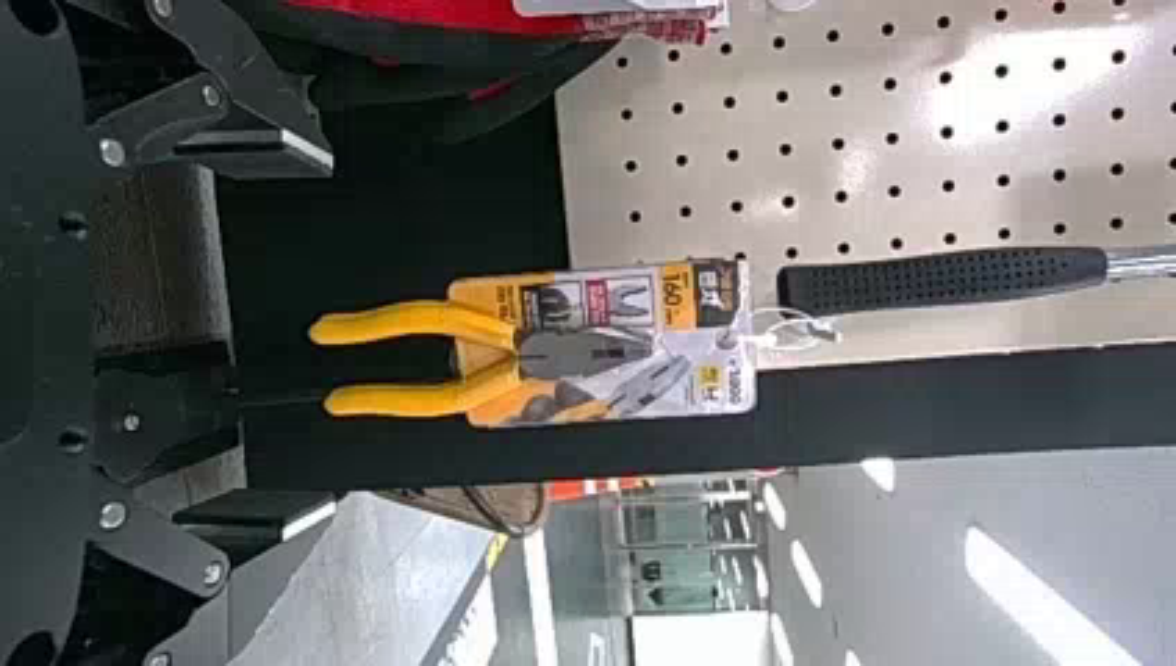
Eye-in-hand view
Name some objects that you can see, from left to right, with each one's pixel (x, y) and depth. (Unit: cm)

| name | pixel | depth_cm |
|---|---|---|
| red black fabric item | [442, 84] | 25.8 |
| yellow handled pliers | [592, 351] | 26.4 |
| metal pegboard | [833, 129] | 33.4 |
| black handled tool | [1016, 273] | 26.0 |

